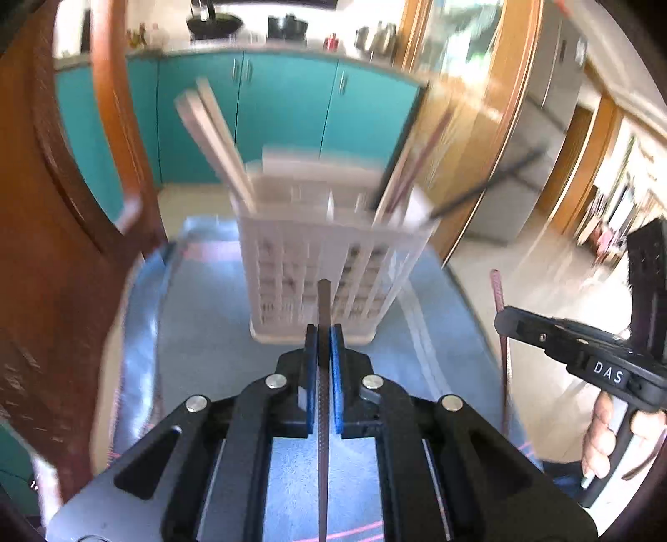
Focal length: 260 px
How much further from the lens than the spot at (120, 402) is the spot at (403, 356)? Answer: 10.0 cm
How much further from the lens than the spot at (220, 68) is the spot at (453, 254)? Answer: 44.9 cm
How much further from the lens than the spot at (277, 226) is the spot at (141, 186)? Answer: 8.2 cm
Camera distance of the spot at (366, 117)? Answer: 105.4 cm
